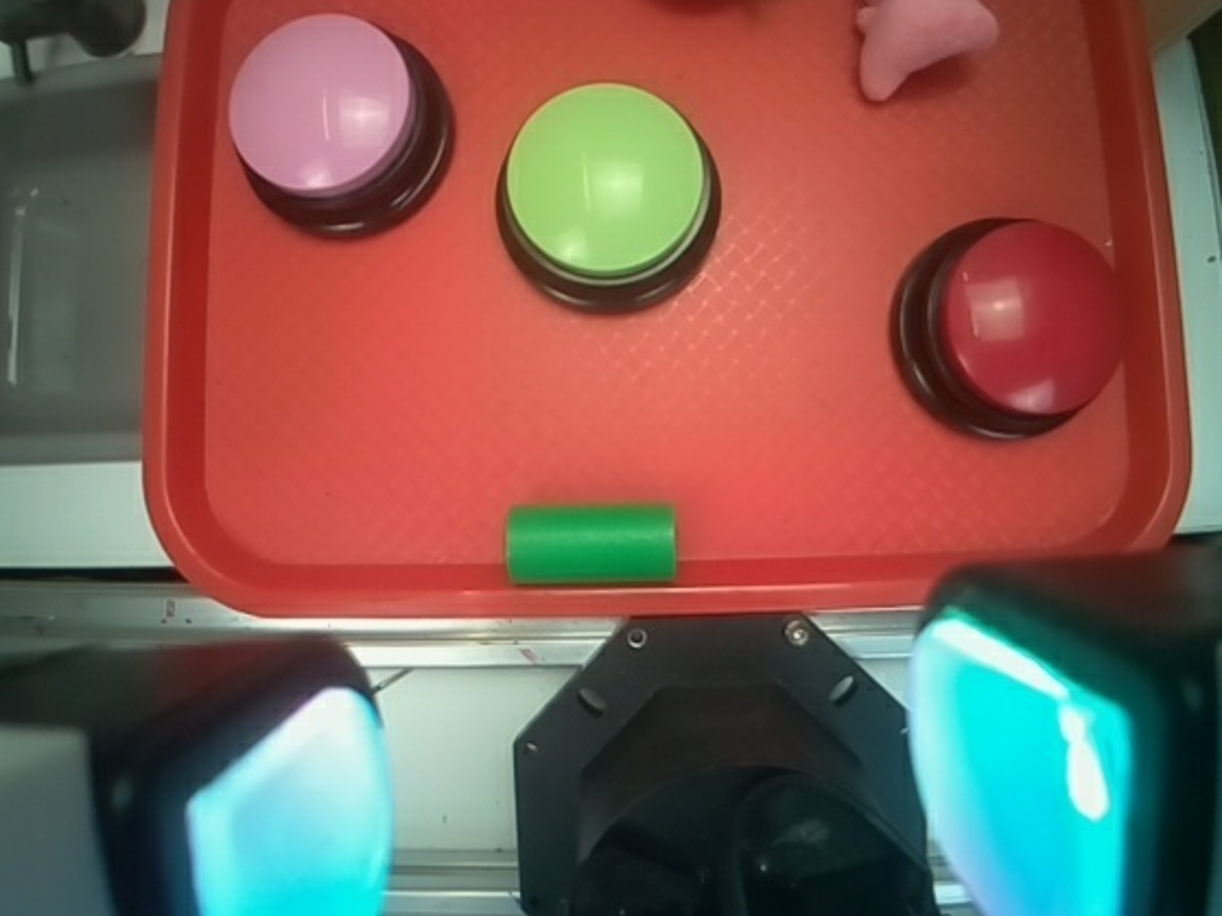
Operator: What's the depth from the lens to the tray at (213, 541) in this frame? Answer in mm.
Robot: 273 millimeters.
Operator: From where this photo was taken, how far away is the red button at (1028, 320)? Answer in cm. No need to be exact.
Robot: 26 centimeters.
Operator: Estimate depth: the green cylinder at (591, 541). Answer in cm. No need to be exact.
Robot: 26 centimeters.
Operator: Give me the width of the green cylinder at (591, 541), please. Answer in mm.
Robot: 29 millimeters.
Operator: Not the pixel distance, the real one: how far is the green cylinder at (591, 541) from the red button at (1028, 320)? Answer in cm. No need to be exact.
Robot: 18 centimeters.
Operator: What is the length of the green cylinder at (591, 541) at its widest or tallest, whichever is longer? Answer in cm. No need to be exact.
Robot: 6 centimeters.
